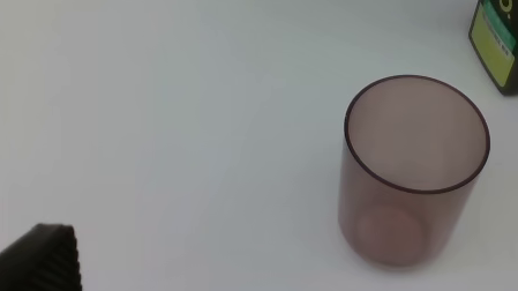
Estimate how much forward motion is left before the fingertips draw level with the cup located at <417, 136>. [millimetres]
232
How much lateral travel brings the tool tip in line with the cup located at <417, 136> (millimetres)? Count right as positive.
+67
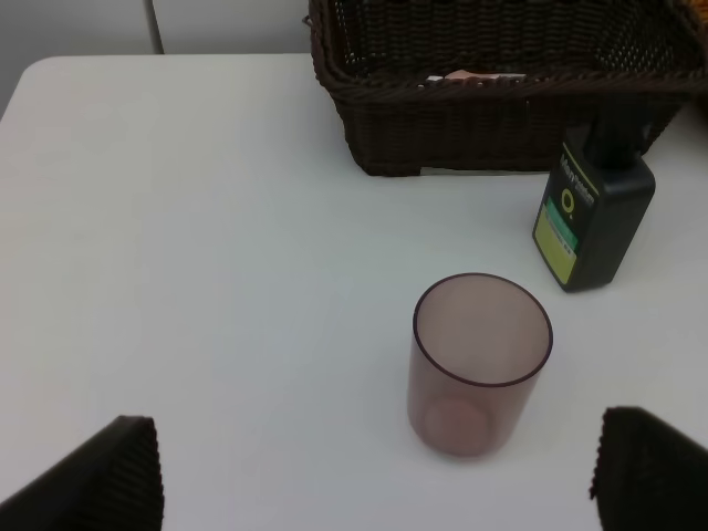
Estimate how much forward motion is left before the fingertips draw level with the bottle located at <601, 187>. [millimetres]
276
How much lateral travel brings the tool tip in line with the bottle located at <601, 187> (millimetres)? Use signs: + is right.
+138
